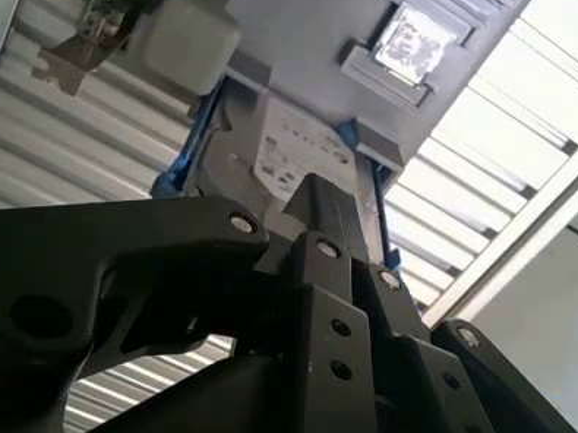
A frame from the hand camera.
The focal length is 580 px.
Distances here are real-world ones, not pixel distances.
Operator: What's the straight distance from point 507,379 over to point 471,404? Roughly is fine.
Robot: 2 centimetres
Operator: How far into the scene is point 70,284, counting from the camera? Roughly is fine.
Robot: 8 centimetres
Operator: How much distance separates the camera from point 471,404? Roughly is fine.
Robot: 9 centimetres
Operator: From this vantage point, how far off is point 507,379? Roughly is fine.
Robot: 10 centimetres
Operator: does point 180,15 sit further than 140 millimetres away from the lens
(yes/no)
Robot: yes
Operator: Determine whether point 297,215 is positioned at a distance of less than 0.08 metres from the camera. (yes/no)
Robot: no
